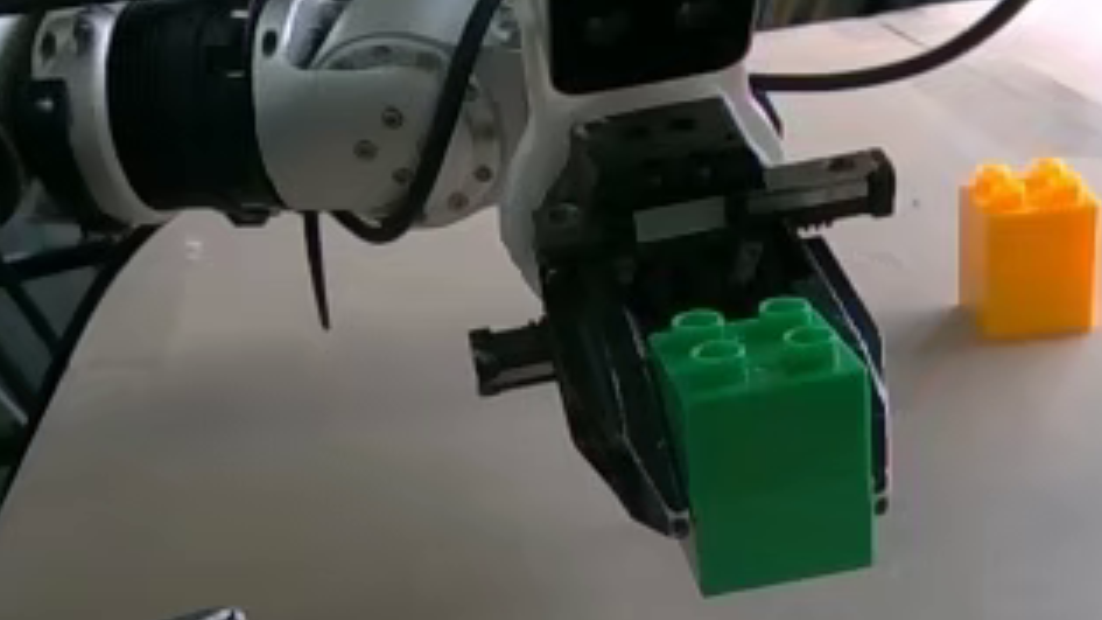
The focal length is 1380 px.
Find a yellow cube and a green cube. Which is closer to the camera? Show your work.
Yellow cube: pixel (1026, 222), depth ~ 36.3 cm
Green cube: pixel (767, 397), depth ~ 22.4 cm
Compare the depths: 22.4 < 36.3
Closer: green cube
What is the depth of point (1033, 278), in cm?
36.9
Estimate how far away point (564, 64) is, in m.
0.270
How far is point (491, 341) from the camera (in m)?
0.295
